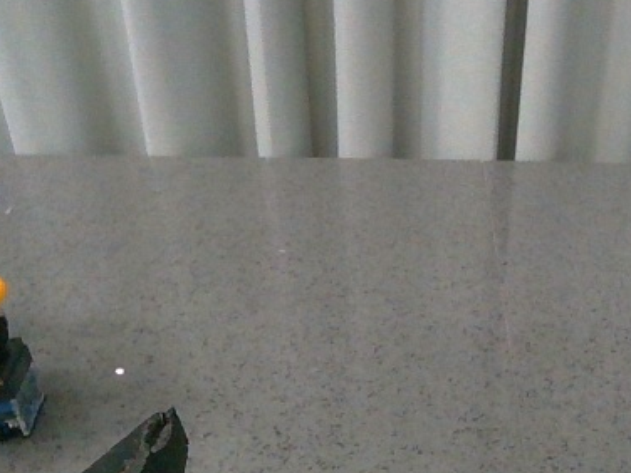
distance from camera to the spot at (485,443)? Use inches.
12.2 inches.
distance from camera to the spot at (306,353)? Use inches.
15.1 inches.
distance from camera to the spot at (145,356)? Use inches.
15.4 inches.
distance from camera to the spot at (526,176)? Use inches.
23.9 inches.
distance from camera to the spot at (91,389)? Use inches.
14.4 inches.
distance from camera to the spot at (24,84)? Use inches.
27.6 inches.
how far away is the spot at (284,20) from the camera in this shot
Use inches.
25.4 inches.
dist the spot at (306,353) to the spot at (91,389)? Use inches.
4.6 inches.
